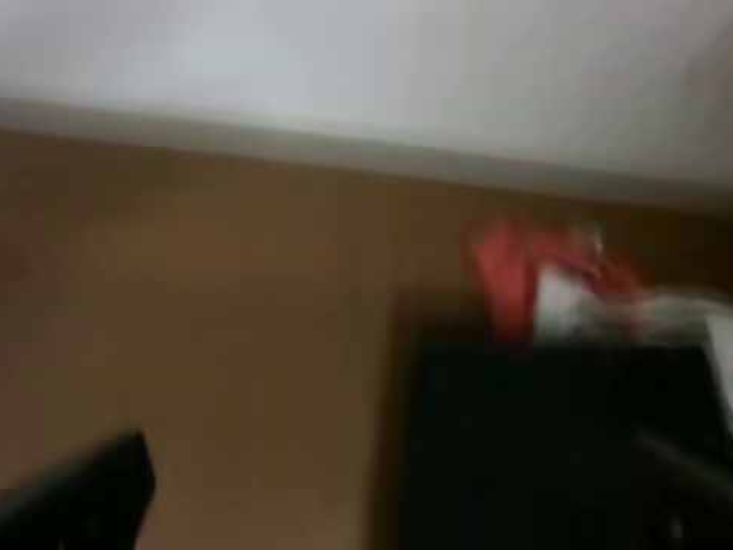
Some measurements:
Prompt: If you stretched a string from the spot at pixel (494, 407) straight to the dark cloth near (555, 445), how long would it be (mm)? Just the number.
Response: 53

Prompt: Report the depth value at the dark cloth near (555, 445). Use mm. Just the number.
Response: 367

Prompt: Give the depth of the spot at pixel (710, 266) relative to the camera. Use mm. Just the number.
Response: 503

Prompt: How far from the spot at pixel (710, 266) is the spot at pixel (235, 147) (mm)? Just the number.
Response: 497

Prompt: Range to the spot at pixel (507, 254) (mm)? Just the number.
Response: 448

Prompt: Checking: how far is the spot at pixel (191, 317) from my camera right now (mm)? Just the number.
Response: 399

